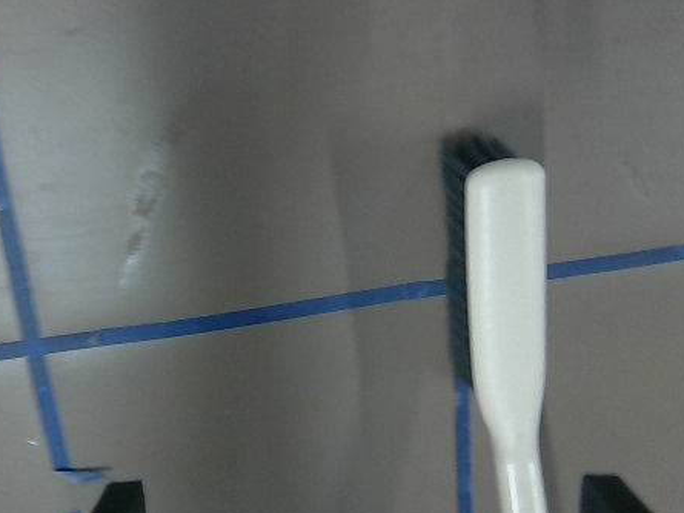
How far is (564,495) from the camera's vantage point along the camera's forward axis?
47.4cm

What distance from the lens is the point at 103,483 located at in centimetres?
41.9

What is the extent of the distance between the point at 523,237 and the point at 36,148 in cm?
24.6

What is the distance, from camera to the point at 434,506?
46.2 cm

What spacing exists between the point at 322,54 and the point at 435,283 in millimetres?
143

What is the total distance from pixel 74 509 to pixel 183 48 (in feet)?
0.913

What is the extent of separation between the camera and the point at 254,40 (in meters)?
0.350

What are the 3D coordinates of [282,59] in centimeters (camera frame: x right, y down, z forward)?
(-3.0, -9.9, 35.5)

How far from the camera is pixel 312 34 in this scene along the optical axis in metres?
0.354

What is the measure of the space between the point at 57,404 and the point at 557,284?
29.5 centimetres

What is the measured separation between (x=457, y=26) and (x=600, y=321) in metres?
0.196

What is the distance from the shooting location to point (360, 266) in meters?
0.399

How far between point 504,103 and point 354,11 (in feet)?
0.309

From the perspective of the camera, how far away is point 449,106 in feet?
1.237

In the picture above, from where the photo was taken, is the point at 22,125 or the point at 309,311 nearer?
the point at 22,125

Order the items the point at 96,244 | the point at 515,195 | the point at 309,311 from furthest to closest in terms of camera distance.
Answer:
the point at 309,311 → the point at 96,244 → the point at 515,195

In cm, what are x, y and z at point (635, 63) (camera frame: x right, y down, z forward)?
(15.6, -10.3, 38.6)

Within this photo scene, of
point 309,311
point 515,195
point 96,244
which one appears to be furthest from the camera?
point 309,311

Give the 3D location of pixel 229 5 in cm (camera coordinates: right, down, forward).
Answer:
(-5.5, -12.3, 34.3)

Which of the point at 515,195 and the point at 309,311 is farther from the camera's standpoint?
the point at 309,311

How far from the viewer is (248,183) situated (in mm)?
373

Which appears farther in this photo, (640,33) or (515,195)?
(640,33)

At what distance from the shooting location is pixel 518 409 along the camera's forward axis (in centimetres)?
38.3
